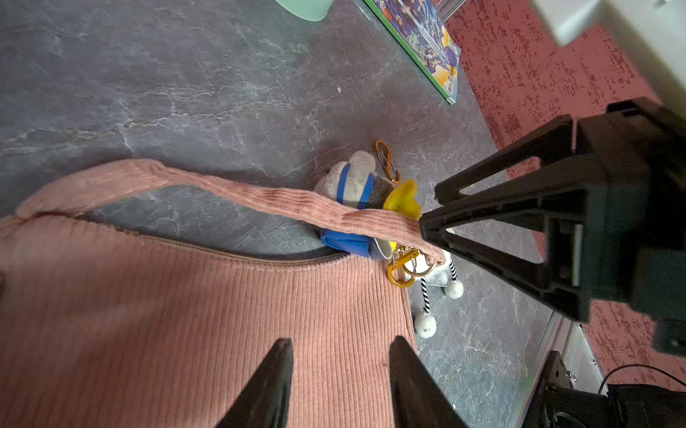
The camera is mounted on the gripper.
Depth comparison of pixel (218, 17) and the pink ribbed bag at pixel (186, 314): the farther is pixel (218, 17).
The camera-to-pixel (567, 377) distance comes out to 0.40 meters.
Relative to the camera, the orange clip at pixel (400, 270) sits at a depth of 0.22 meters.
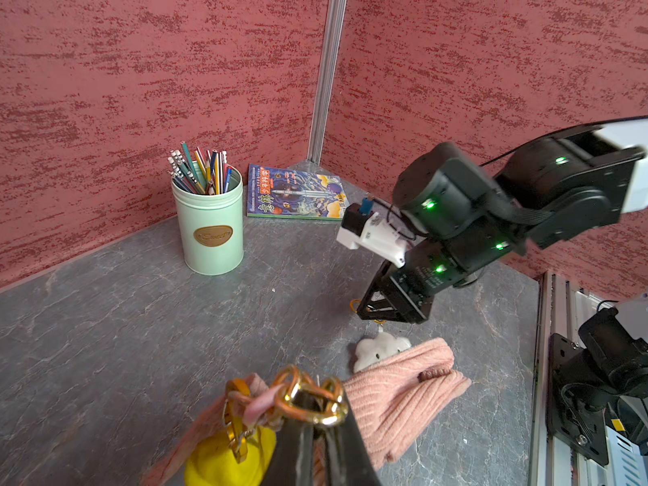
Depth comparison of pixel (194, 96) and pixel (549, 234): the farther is pixel (194, 96).
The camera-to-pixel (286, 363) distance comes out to 0.40 meters.
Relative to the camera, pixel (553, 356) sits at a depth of 0.49 meters.
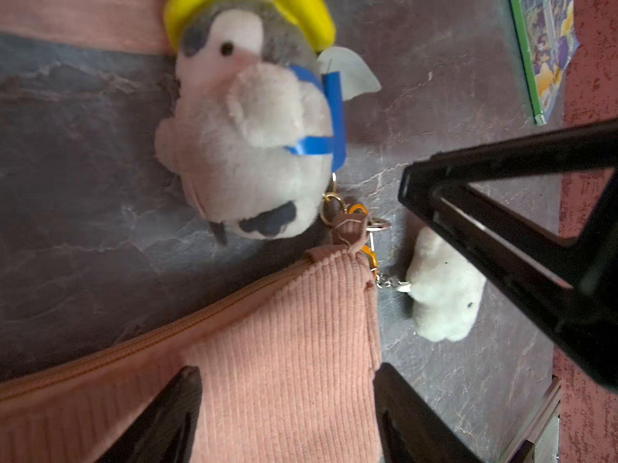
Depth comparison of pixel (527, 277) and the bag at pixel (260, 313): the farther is the bag at pixel (260, 313).
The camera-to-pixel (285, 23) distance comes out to 0.08 meters.
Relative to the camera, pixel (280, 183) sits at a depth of 0.08 meters.
